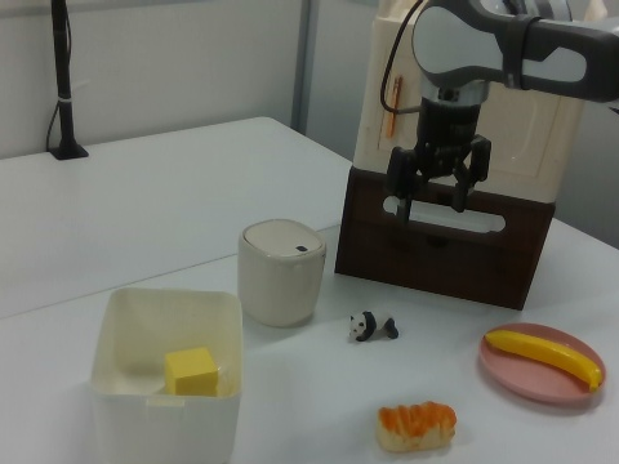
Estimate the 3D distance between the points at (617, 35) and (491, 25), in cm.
12.4
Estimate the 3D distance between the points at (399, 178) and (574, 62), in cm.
33.7
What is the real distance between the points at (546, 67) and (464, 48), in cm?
9.5
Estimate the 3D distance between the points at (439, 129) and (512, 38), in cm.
24.4
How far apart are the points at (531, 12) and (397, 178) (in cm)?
26.7
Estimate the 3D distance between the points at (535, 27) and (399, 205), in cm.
36.1
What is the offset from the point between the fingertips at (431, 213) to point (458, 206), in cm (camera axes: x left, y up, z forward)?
-4.0, 1.0, 1.1
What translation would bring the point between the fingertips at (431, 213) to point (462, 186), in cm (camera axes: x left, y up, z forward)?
-4.2, 3.7, -0.5
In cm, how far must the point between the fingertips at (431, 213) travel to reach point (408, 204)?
5.6
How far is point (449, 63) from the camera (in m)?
0.810
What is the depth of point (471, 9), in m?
0.786
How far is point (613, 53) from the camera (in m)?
0.678
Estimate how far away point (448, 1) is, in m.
0.801
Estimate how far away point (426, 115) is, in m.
0.994
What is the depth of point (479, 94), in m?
0.959
